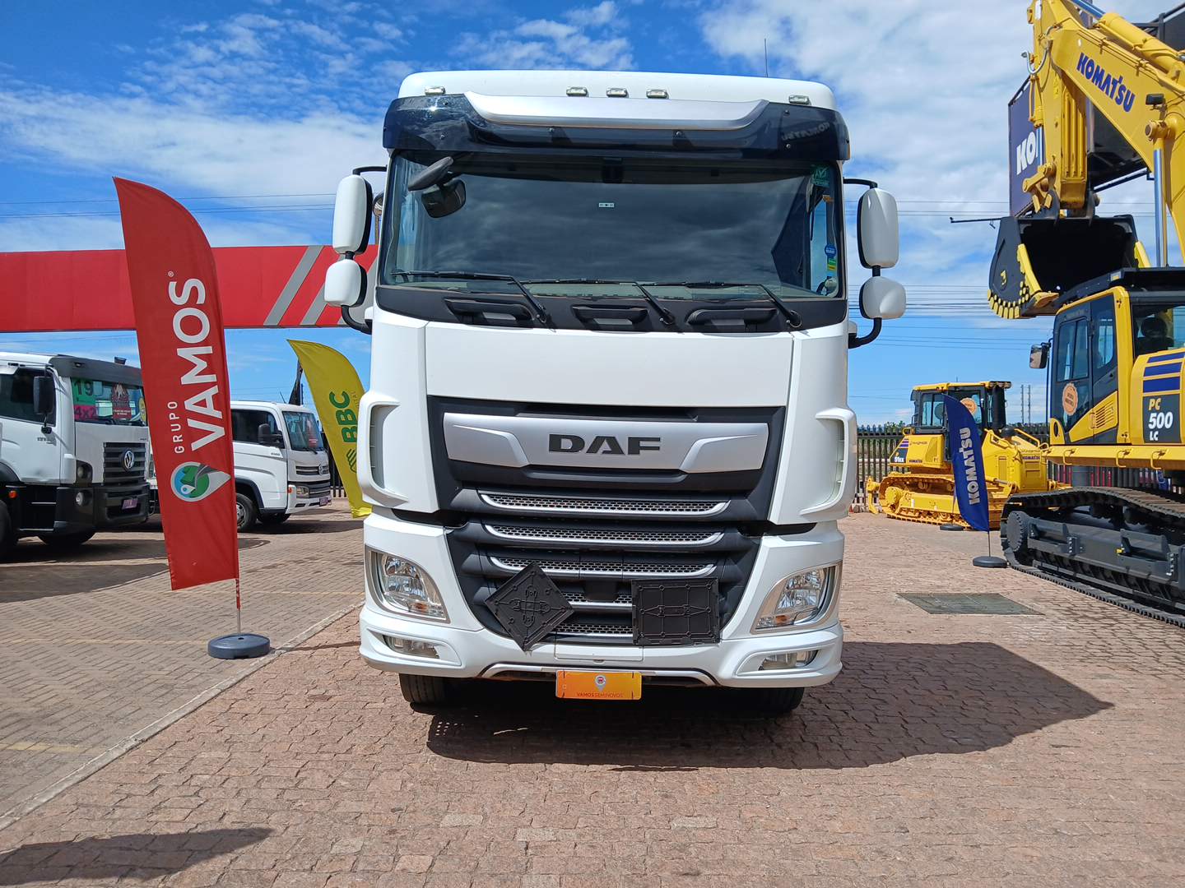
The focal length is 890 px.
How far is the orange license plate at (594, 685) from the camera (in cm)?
418.0
